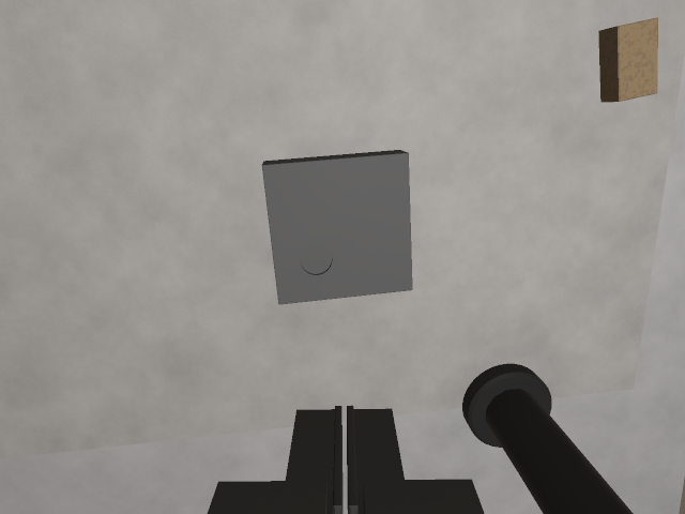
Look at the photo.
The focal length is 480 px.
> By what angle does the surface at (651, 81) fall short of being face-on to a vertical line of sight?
About 0°.
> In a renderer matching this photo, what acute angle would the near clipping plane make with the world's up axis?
About 72°.
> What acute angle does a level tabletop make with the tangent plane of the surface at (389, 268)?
About 0°.
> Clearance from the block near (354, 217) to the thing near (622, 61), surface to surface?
About 19 centimetres.
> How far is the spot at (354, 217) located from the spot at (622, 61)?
About 25 centimetres.
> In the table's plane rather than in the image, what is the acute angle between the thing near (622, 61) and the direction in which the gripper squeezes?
About 79°.
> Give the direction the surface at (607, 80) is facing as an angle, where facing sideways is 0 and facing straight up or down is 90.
About 0°.
